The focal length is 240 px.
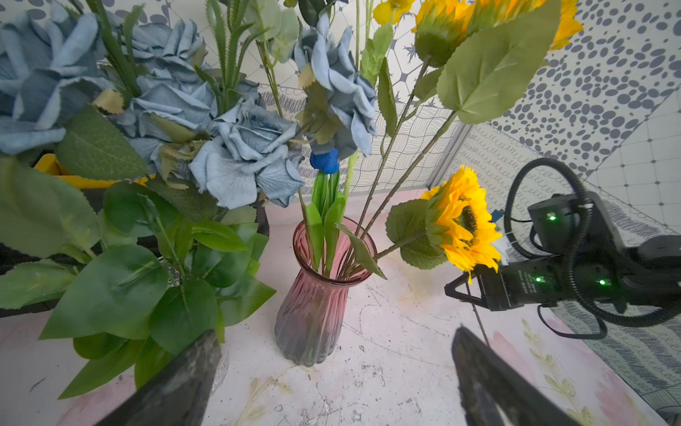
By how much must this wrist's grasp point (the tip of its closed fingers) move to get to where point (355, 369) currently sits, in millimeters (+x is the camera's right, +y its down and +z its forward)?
(32, 195, 290)

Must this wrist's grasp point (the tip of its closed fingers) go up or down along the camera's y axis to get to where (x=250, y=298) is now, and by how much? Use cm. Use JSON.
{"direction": "down", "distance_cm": 2.7}

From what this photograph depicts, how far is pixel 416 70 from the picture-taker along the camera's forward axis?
0.593m

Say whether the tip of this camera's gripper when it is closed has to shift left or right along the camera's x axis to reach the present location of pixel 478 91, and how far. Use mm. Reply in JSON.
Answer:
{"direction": "right", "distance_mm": 122}

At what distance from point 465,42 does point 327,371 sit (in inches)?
16.61

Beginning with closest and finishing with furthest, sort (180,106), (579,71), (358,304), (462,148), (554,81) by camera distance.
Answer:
(180,106) → (358,304) → (579,71) → (554,81) → (462,148)

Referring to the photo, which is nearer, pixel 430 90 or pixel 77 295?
pixel 77 295

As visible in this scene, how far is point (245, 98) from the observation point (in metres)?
0.195

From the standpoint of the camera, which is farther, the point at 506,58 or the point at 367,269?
the point at 367,269

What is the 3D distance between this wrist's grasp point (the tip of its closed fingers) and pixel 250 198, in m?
0.127

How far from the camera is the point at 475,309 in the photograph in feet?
1.752

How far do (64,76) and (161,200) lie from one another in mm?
88

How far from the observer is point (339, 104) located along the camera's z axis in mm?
157

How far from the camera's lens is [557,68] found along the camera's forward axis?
1.927 feet

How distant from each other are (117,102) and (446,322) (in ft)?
1.869

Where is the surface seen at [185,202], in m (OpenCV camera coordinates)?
(-0.116, -0.004, 0.185)

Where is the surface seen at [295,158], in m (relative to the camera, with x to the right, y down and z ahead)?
(-0.037, -0.041, 0.216)

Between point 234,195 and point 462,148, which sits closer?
point 234,195

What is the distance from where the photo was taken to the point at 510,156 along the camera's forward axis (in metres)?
0.699

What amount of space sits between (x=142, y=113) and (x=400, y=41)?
547mm

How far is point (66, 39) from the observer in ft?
0.366

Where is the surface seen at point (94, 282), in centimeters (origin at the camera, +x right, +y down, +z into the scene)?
(-14.2, 4.2, 14.1)

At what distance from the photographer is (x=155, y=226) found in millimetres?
173

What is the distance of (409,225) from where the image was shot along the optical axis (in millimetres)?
247

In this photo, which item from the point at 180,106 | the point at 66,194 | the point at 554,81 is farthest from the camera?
the point at 554,81

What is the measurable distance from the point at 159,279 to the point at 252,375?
25.8 centimetres
